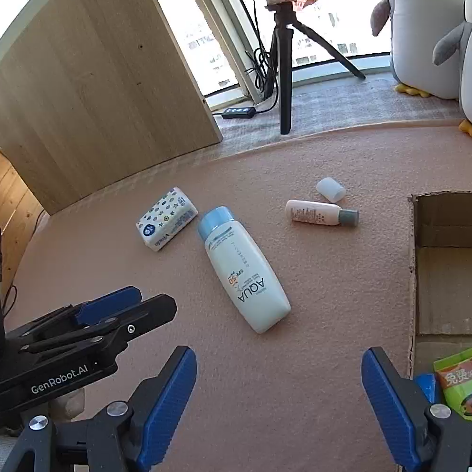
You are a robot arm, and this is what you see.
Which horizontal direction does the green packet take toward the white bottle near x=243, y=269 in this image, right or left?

left

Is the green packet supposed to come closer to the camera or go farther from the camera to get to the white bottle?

farther

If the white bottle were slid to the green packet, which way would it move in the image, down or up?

down

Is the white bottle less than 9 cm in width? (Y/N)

Y

